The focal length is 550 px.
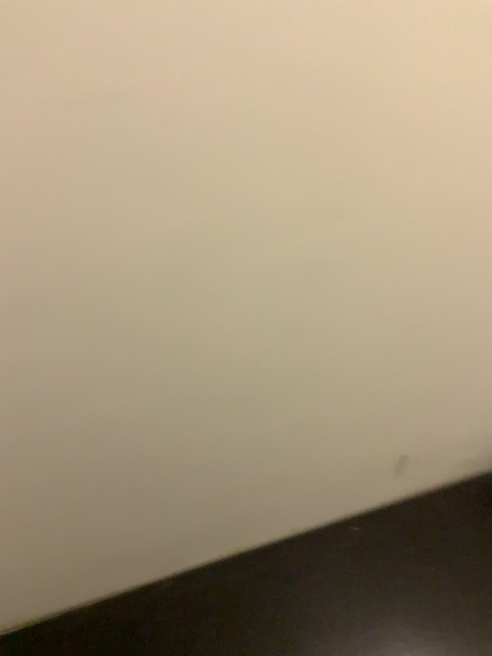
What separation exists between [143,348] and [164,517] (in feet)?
1.48

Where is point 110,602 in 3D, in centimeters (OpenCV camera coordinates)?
(-29, 60, 117)

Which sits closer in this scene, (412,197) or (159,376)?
(412,197)

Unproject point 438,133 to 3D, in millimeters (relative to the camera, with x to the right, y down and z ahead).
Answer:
(230, -223, 655)

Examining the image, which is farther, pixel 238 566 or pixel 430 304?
pixel 238 566

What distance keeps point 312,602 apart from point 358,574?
115 mm

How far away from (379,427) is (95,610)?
711 mm

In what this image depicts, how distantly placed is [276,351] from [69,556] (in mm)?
588

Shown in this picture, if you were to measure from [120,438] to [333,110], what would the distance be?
22.2 inches

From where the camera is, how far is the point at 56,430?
80 cm

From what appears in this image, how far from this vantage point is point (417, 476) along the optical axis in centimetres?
125

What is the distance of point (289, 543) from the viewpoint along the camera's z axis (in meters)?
1.23

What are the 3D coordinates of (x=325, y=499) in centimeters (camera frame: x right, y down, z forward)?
(17, 39, 119)

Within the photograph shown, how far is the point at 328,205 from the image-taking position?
2.22 ft

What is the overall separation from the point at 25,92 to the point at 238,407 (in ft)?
1.83

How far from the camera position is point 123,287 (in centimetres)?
67

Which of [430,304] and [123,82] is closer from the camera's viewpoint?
[123,82]

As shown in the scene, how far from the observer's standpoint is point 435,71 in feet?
1.98

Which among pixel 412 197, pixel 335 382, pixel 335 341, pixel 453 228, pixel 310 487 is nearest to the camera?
pixel 412 197

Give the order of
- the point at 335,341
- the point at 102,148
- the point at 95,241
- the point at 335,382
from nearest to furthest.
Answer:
the point at 102,148, the point at 95,241, the point at 335,341, the point at 335,382

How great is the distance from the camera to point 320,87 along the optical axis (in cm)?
57

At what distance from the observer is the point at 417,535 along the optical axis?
3.98 feet

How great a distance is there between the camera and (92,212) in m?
0.59
